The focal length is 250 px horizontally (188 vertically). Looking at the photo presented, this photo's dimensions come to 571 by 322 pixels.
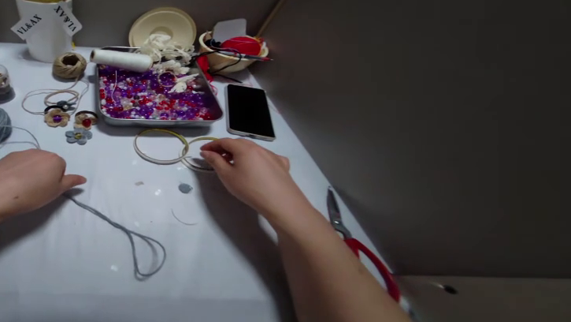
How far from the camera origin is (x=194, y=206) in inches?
13.86

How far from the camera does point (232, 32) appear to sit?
1.801 ft

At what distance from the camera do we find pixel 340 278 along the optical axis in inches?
11.76

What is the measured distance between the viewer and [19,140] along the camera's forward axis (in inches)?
9.68

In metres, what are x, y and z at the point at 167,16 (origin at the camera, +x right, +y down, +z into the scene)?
(-0.172, -0.378, 0.452)

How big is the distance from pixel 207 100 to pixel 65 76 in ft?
0.883

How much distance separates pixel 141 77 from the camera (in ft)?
1.386

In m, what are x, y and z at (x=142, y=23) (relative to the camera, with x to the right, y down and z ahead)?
(-0.216, -0.358, 0.427)

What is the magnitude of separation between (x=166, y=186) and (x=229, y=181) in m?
0.092

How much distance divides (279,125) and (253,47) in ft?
0.668

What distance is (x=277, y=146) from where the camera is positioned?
0.501 m

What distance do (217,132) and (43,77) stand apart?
353 millimetres

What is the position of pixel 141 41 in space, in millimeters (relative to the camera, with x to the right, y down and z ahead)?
(-232, -324, 455)

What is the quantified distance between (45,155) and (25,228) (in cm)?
12.7

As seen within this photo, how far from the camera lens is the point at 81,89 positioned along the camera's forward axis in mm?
349

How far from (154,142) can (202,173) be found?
0.089 m

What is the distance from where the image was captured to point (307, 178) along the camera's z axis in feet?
1.602

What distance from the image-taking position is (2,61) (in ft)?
0.940
